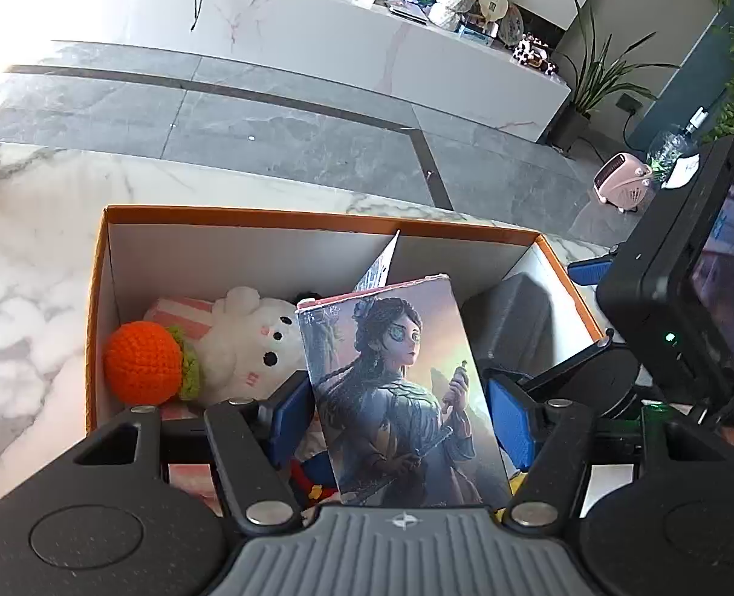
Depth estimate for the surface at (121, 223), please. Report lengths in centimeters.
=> 20.0
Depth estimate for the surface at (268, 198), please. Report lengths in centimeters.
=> 39.9
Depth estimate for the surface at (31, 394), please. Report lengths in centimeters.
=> 21.7
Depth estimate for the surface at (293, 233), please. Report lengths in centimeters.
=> 24.6
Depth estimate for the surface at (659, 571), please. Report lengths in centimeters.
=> 4.1
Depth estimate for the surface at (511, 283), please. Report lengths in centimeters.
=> 32.3
